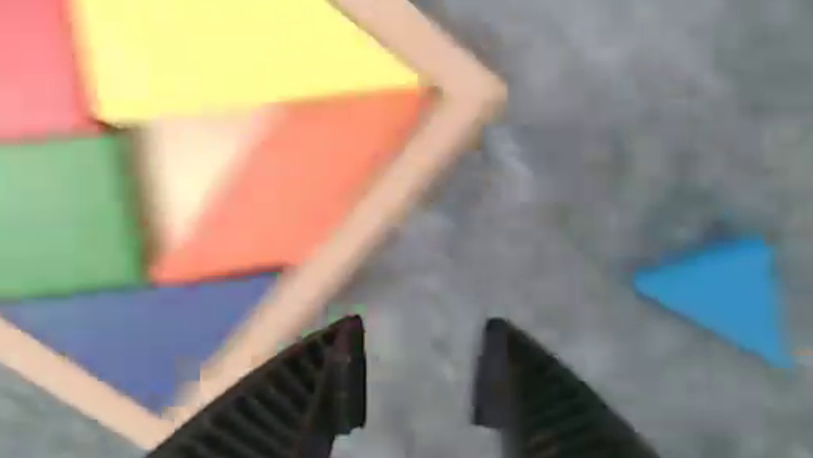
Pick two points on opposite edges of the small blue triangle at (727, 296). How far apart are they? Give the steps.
Actual size ≈ 2.4 cm
Edges: (709, 330), (758, 238)
Size in pixels = sqrt((758 - 709)^2 + (330 - 238)^2) = 104 px
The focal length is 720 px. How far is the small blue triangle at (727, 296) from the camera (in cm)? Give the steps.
Depth = focal length * actual size / size in pixels = 720 * 2.4 / 104 = 16.6 cm
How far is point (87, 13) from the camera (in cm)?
14.8
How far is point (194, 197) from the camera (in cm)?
16.6
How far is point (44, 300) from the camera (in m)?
0.17
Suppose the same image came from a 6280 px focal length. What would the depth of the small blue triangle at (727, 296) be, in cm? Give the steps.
Depth = focal length * actual size / size in pixels = 6280 * 2.4 / 104 = 144.9 cm
